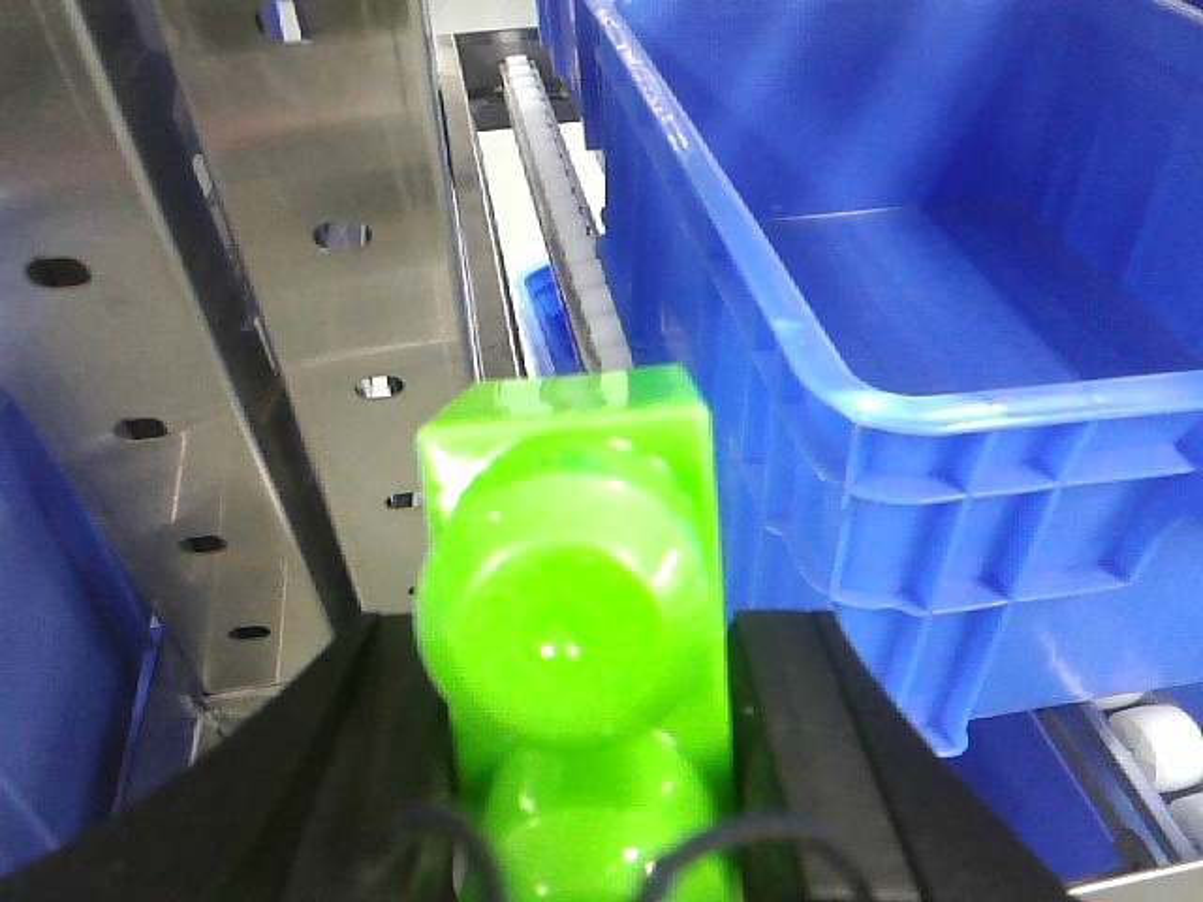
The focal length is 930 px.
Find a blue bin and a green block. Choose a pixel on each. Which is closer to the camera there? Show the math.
Blue bin: pixel (905, 224), depth ≈ 65.1 cm
Green block: pixel (574, 624), depth ≈ 8.2 cm
Depths: 8.2 < 65.1
Closer to the camera: green block
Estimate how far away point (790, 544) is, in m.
0.30
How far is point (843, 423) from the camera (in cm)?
24.4
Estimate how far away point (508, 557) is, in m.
0.08
